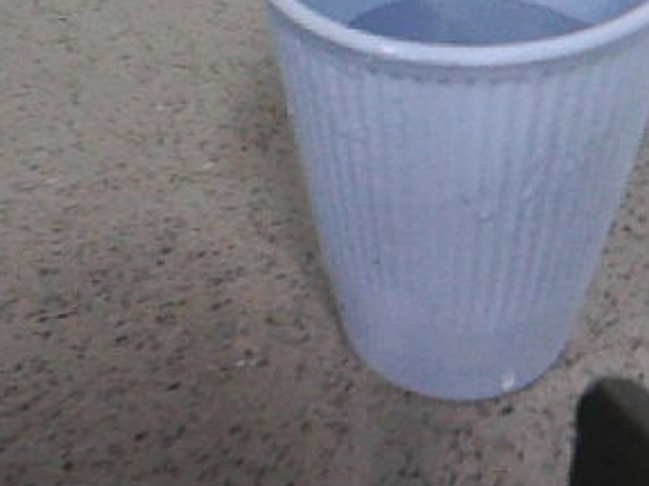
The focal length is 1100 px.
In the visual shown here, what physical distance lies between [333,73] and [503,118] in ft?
0.098

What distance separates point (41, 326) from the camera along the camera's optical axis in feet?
0.926

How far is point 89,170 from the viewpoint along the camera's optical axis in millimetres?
326

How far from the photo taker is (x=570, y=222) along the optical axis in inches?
8.45

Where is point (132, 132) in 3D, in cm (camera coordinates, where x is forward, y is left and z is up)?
(33.9, 6.0, 3.4)

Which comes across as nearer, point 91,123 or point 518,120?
point 518,120

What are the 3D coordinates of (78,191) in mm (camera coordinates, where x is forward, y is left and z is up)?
(320, 72, 15)

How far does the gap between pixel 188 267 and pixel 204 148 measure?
5.0 cm

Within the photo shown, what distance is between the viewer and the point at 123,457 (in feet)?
0.831

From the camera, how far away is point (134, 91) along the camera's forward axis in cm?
35.3

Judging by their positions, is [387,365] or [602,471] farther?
[387,365]

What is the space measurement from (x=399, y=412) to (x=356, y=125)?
87 mm

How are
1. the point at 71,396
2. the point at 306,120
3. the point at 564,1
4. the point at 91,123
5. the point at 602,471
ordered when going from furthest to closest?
1. the point at 91,123
2. the point at 71,396
3. the point at 564,1
4. the point at 306,120
5. the point at 602,471

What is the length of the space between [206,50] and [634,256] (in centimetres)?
15.7

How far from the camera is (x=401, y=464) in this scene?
0.817 feet

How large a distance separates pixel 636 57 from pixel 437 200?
42mm

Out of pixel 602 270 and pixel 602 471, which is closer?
pixel 602 471

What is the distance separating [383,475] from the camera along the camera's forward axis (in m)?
0.247

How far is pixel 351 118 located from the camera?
19.6 centimetres

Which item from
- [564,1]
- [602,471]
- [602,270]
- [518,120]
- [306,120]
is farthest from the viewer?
[602,270]

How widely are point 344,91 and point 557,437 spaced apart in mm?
104

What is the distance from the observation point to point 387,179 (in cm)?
20.3

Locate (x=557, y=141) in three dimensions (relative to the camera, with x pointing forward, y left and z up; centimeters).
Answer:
(19.3, -4.0, 1.8)
